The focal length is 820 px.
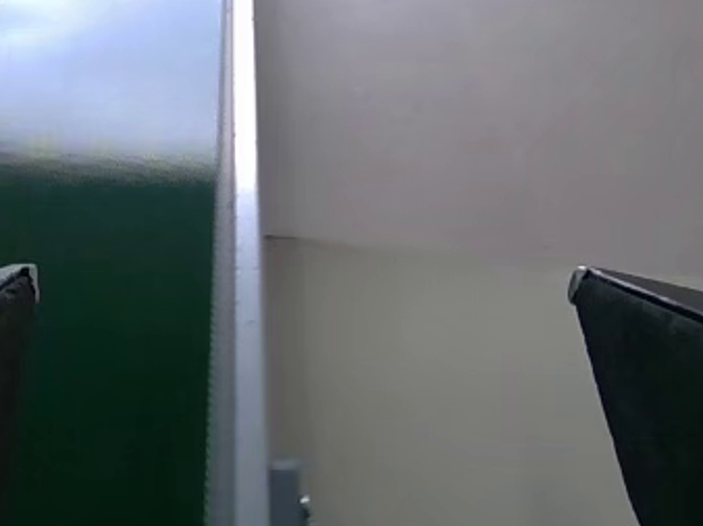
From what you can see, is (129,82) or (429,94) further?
(429,94)

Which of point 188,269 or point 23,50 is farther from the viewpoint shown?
point 23,50

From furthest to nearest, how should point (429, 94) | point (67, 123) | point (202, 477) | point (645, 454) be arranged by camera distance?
point (429, 94)
point (67, 123)
point (202, 477)
point (645, 454)

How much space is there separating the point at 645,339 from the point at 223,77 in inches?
5.70

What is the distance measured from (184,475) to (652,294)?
0.257 feet

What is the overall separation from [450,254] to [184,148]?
0.086 m

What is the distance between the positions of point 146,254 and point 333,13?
8.19 inches

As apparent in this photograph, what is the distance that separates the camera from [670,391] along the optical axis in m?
0.088

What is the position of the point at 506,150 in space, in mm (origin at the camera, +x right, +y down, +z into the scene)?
(48, -35, 265)

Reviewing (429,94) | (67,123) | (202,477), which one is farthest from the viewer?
(429,94)

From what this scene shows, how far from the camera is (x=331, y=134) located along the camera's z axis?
282 millimetres

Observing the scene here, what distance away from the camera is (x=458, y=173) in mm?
261

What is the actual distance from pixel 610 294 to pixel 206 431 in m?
0.071

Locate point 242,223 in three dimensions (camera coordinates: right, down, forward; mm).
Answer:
(-23, -8, 171)

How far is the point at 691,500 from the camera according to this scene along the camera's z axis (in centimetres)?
8.4

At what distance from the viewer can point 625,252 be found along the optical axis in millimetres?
228

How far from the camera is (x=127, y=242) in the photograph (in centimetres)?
17.0

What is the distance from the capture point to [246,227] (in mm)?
170

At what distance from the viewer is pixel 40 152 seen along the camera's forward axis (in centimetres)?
19.1

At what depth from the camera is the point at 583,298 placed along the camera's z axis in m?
0.109

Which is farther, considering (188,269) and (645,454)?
(188,269)

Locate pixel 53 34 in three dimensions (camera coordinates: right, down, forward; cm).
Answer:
(-8.6, -6.7, 22.8)
